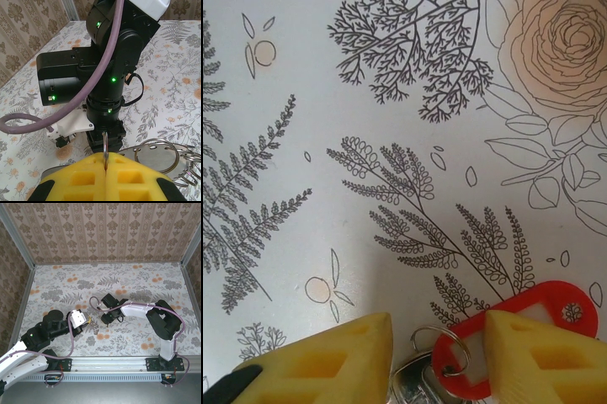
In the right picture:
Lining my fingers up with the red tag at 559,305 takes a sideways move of 34 mm right.
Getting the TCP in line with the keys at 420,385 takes 6 mm left and 21 mm down.
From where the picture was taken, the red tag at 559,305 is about 92 mm away.
